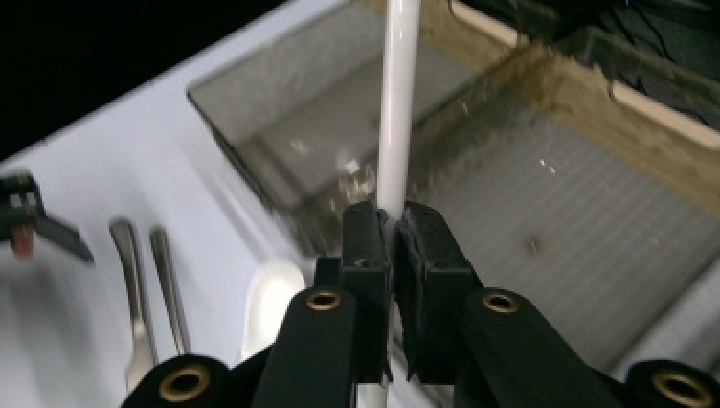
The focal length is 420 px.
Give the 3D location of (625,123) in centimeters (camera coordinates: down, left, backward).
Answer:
(-6.2, -20.5, -32.7)

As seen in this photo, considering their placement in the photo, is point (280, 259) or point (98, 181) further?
point (98, 181)

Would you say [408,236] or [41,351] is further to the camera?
[41,351]

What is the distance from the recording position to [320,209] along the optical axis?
0.878 ft

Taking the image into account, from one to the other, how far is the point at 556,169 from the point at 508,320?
303mm

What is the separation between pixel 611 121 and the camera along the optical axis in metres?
0.333

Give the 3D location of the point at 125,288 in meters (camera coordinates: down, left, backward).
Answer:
(0.067, 0.187, -0.325)

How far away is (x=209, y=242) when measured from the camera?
1.111 feet

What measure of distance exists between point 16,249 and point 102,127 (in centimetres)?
21.4

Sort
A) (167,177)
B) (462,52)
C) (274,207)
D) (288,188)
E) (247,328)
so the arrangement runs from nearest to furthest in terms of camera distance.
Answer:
(274,207), (247,328), (288,188), (167,177), (462,52)

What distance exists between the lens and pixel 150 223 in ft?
1.169

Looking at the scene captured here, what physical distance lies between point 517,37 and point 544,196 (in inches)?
5.63

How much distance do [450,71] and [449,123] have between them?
0.134 m

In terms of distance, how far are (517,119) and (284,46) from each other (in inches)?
8.22

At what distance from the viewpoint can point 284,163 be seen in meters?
0.371

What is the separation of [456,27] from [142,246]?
0.357 m

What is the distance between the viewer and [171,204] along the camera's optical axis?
365mm

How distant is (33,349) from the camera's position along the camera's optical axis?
1.007ft

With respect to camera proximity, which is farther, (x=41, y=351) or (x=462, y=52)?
(x=462, y=52)

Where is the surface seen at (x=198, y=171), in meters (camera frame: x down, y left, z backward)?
(-0.030, 0.150, -0.381)

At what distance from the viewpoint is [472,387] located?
6.9 cm

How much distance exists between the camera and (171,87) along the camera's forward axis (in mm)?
451

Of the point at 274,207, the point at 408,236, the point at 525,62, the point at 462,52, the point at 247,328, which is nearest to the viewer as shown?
the point at 408,236
